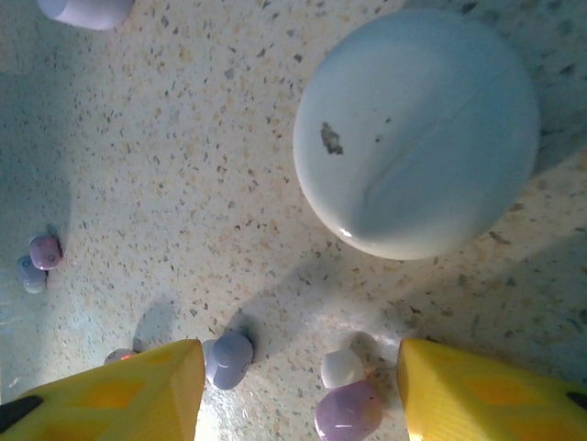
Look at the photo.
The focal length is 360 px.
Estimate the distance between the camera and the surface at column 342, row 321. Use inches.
4.2 inches
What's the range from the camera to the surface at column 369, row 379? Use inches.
4.1 inches
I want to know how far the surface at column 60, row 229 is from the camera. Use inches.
8.8 inches
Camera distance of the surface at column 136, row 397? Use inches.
2.5 inches
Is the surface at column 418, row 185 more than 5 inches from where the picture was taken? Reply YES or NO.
NO
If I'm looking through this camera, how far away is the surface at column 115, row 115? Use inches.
6.4 inches
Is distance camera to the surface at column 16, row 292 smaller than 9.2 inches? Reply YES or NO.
NO
